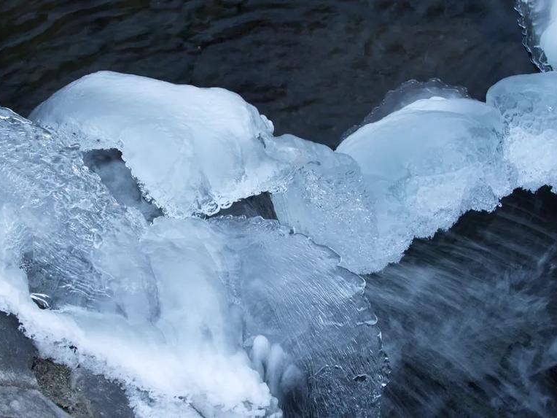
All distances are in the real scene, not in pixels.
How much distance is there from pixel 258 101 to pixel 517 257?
138 centimetres

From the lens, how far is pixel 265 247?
8.78 ft

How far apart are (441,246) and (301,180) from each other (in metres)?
0.75

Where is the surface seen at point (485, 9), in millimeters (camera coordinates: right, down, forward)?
(1066, -1030, 3856)

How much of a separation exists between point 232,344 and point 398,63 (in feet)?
6.41

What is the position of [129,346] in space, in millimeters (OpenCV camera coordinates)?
(-439, 404, 2184)

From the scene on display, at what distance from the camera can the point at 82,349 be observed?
218 cm

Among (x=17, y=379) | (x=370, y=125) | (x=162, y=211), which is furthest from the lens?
(x=370, y=125)

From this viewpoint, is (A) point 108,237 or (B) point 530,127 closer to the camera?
(A) point 108,237

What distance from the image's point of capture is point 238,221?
2771 millimetres

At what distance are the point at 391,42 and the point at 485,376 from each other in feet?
5.54

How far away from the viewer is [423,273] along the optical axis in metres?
3.18

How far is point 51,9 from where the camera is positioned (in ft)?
12.5

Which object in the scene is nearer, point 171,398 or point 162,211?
point 171,398

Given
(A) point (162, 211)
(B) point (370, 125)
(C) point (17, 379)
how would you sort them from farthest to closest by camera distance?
(B) point (370, 125) → (A) point (162, 211) → (C) point (17, 379)

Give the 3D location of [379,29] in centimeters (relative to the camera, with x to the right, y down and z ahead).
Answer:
(51, -91, 377)

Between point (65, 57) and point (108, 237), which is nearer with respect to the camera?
point (108, 237)

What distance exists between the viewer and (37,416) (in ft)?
6.81

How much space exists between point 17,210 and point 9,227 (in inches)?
2.7

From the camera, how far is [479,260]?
10.6ft

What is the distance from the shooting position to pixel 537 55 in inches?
147

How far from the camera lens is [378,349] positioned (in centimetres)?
261

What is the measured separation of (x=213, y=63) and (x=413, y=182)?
1.22 meters
